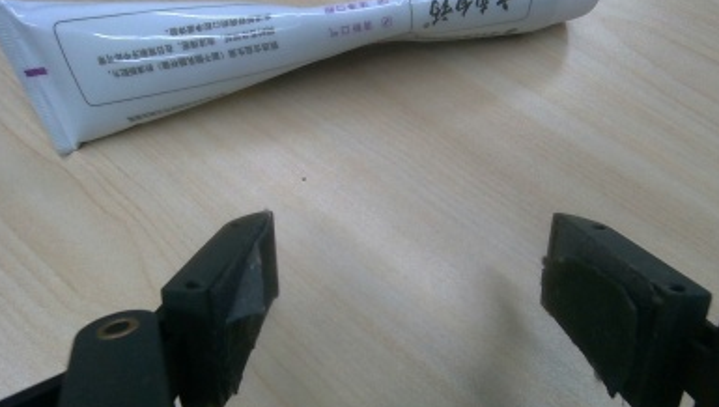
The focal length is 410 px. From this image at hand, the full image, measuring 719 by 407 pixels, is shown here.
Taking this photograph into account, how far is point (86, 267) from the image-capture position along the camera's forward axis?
0.13 metres

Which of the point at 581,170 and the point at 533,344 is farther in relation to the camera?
the point at 581,170

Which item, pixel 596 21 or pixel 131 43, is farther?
pixel 596 21

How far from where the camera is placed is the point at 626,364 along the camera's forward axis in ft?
0.22

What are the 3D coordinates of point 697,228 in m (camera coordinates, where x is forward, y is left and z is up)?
(0.129, -0.111, -0.008)

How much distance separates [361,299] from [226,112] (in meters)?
0.08

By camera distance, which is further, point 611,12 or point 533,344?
point 611,12

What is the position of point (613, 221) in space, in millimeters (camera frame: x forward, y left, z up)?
(130, -84, -6)

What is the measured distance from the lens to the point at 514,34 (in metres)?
0.16

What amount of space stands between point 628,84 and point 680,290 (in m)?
0.12

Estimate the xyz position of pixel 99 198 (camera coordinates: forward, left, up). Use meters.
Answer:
(0.137, 0.086, 0.002)

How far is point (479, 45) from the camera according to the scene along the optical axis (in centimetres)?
16.2

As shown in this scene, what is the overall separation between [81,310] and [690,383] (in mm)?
148

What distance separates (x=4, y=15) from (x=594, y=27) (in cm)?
20.7

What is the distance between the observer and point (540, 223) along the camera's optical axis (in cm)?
13.1

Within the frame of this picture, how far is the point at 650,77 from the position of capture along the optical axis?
0.507ft

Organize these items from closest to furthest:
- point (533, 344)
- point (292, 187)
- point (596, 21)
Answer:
point (533, 344) < point (292, 187) < point (596, 21)

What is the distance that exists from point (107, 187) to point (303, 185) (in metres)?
0.07

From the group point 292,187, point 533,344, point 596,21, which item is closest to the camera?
point 533,344

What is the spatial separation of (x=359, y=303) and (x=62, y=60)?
0.12m

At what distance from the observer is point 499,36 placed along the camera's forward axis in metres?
0.16

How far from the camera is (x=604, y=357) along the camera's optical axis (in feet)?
0.24

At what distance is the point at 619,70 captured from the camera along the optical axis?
0.16 meters
